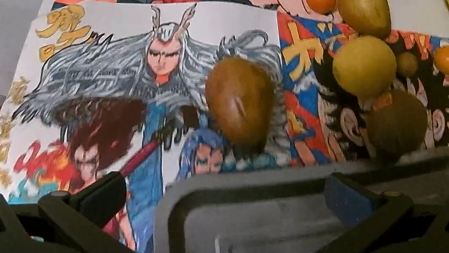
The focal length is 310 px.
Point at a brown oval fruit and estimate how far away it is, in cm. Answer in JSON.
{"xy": [240, 98], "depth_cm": 22.5}
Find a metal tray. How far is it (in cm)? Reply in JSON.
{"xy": [307, 178], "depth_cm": 23.6}
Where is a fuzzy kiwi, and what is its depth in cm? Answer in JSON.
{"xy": [396, 121], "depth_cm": 23.2}
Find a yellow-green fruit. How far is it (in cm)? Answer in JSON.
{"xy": [364, 66], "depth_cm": 25.4}
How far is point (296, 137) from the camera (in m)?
0.26
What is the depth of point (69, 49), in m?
0.27
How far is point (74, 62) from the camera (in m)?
0.26
